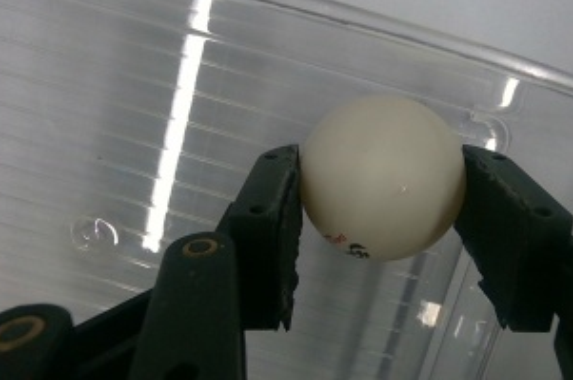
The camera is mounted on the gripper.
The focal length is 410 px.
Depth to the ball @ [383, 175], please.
7.5 cm
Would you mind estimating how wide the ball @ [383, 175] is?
3.4 cm
